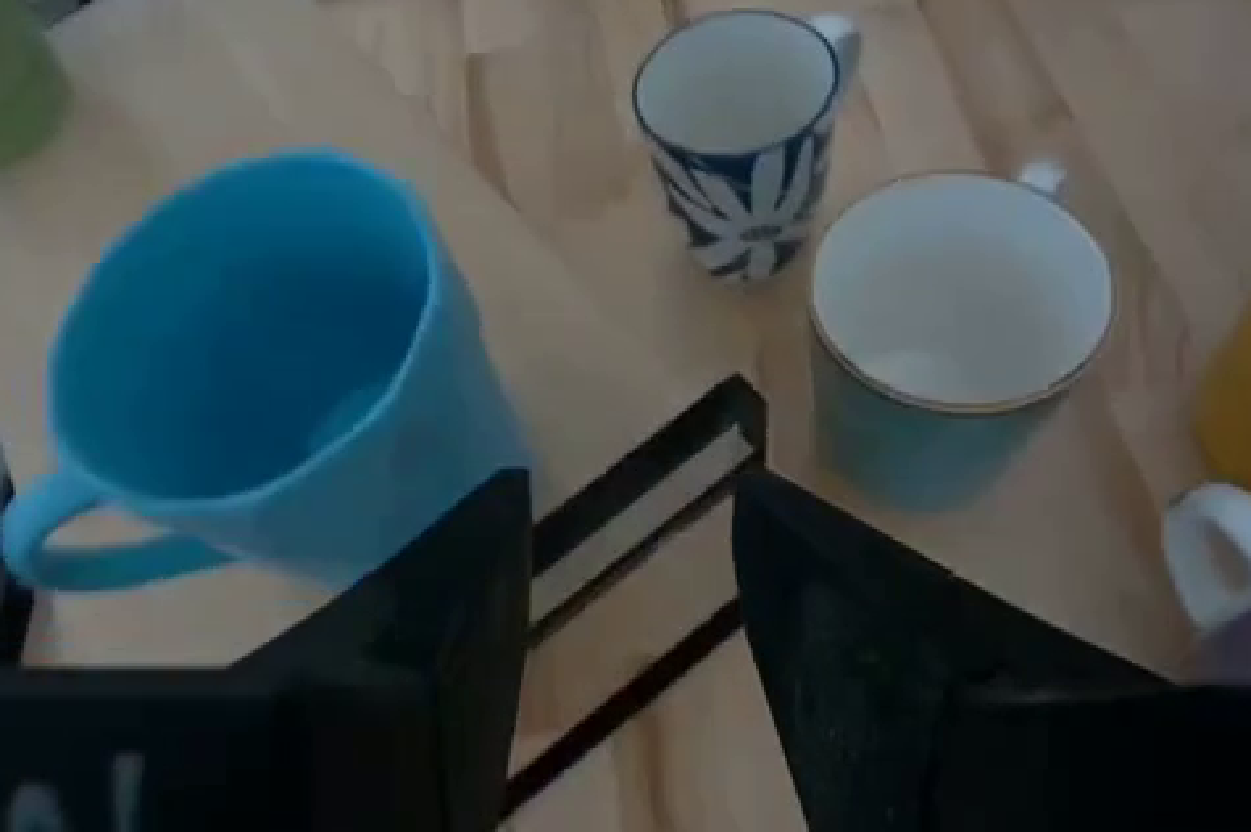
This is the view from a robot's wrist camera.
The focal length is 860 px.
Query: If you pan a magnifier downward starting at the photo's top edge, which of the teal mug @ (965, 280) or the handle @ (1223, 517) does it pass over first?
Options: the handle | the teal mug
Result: the teal mug
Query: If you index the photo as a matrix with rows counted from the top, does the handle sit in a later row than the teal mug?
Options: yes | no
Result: yes
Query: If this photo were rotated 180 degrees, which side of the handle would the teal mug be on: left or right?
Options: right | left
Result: right
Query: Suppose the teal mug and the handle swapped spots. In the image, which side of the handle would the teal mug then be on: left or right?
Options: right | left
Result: right
